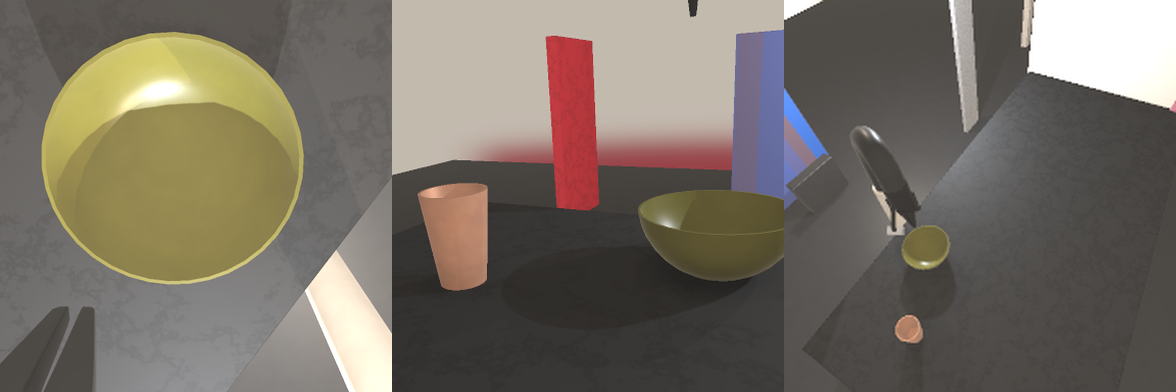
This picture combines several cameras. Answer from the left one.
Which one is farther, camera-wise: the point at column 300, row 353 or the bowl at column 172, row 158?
point at column 300, row 353
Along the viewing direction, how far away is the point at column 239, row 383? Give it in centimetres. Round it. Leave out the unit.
146
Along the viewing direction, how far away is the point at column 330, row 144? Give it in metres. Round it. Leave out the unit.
0.37
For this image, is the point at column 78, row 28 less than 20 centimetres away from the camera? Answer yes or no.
No.
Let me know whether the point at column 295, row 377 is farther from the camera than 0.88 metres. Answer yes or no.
Yes.
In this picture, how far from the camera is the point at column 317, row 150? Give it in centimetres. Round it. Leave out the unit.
37
